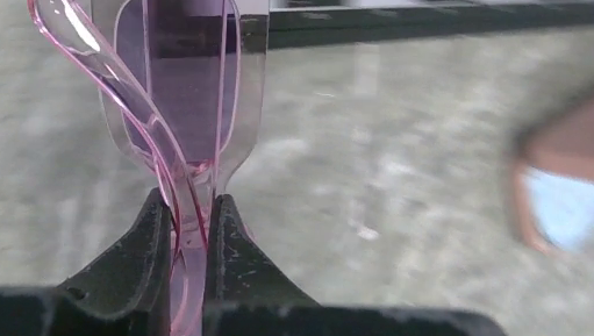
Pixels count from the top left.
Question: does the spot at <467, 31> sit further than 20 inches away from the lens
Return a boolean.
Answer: false

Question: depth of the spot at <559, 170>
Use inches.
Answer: 11.6 inches

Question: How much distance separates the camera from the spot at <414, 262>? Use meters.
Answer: 0.308 meters

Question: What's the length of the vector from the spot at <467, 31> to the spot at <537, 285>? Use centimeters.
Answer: 20.4 centimeters

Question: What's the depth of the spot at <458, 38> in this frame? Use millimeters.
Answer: 281 millimeters

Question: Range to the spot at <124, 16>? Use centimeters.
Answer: 12.3 centimeters

